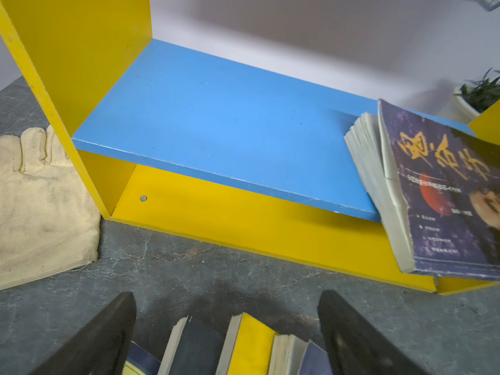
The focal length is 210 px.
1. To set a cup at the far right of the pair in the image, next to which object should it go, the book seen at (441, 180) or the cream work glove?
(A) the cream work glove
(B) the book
B
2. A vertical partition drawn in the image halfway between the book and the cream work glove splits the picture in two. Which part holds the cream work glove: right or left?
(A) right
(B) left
B
